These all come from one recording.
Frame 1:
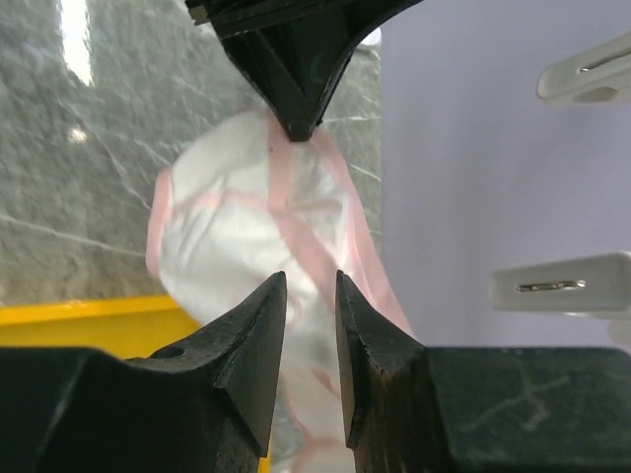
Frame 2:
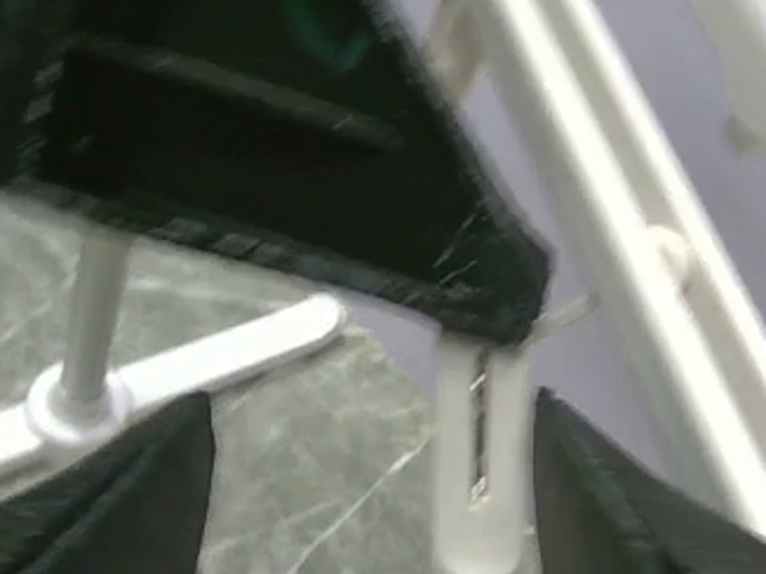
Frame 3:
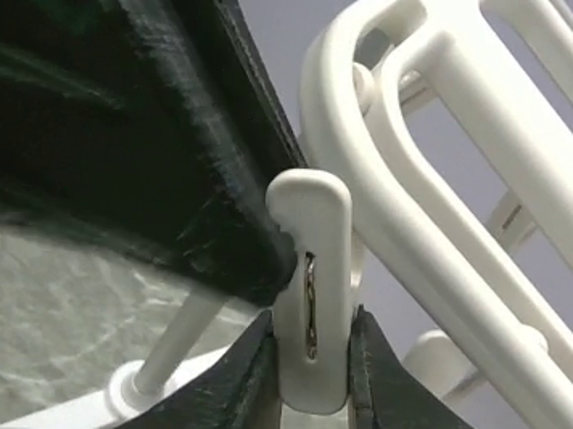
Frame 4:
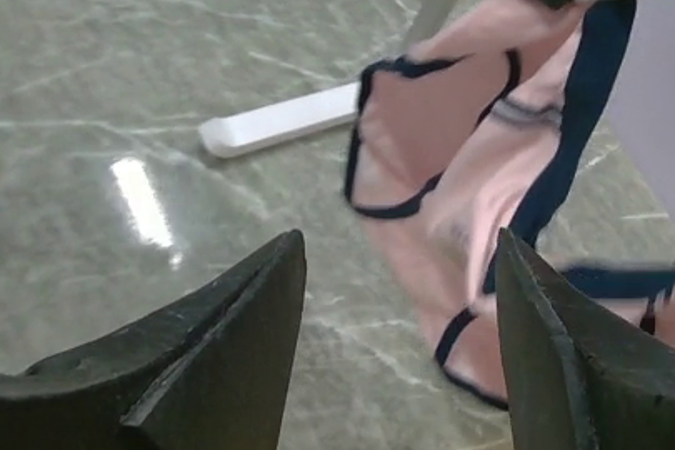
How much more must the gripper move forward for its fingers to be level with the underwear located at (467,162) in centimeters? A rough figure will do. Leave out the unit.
7
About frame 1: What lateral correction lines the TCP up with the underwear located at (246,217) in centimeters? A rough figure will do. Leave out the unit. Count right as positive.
-4
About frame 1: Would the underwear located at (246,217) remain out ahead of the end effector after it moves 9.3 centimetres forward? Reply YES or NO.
NO.
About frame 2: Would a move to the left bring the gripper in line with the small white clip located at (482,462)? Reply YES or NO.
NO.
